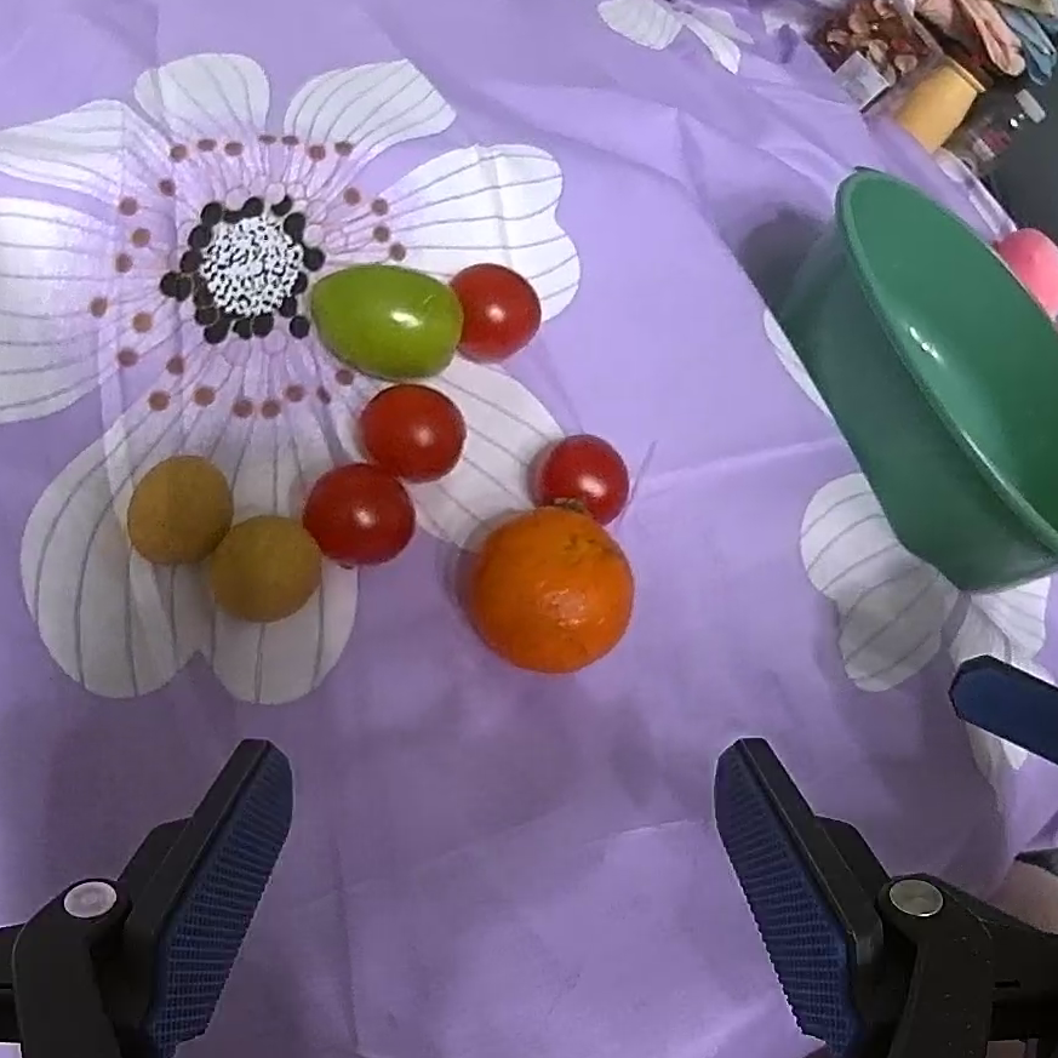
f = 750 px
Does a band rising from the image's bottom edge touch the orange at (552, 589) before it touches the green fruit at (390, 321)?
yes
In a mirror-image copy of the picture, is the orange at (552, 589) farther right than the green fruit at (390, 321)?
no
